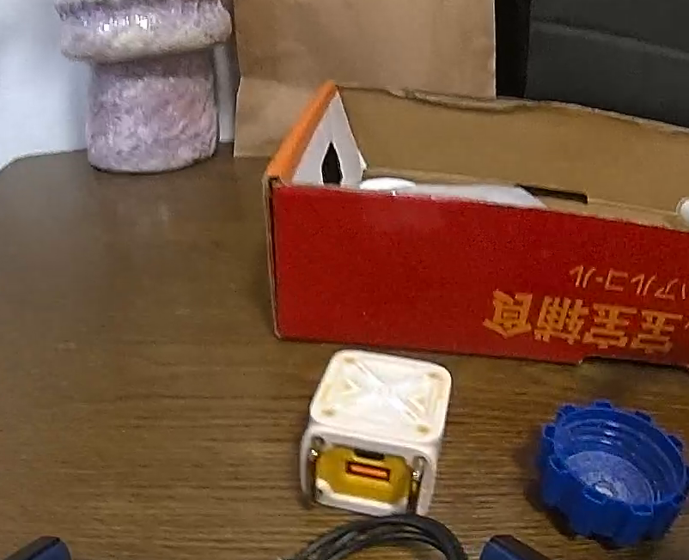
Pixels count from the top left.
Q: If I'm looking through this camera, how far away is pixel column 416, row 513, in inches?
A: I'd say 7.0 in.
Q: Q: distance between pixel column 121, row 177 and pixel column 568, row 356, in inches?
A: I'd say 14.2 in.
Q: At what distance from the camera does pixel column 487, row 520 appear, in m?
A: Maybe 0.188 m.
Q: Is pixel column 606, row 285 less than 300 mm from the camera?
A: Yes.
